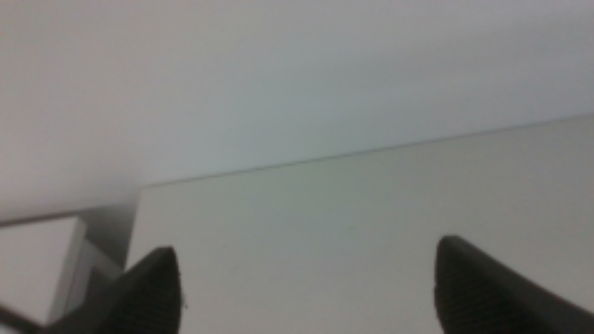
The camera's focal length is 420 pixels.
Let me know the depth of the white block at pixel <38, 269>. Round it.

58 cm.

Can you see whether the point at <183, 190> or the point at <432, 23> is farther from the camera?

The point at <183, 190>.

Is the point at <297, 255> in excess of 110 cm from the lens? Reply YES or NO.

NO.

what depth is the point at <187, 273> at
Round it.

53 cm.

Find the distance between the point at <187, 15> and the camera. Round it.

42 cm.

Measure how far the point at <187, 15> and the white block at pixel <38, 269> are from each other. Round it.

41 cm.

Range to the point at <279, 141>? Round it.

57 cm.

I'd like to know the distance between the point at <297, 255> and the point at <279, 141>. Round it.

16 cm.

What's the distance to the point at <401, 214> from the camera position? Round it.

52 cm.

